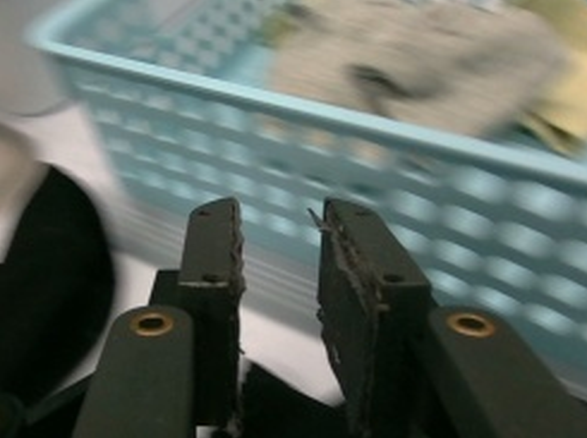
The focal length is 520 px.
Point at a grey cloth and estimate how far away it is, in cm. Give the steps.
Location: (442, 65)
Edges: (278, 50), (552, 78)
Apparent span = √((552 − 278)² + (78 − 50)²) = 275 px
Actual span ≈ 12.8 cm
Distance from the camera = focal length × actual span ÷ apparent span = 520 × 12.8 ÷ 275 = 24.2 cm
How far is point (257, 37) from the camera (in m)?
0.315
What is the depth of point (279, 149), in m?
0.162
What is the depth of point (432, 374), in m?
0.068
